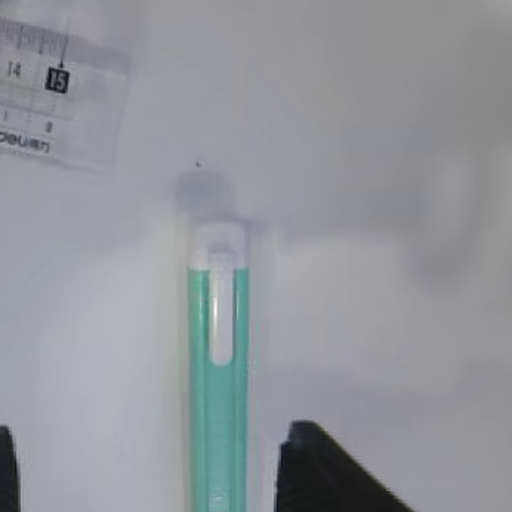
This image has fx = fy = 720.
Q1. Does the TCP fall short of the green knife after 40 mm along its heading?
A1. Yes.

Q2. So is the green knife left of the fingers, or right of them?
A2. In this image, the green knife sits on the gripper's right.

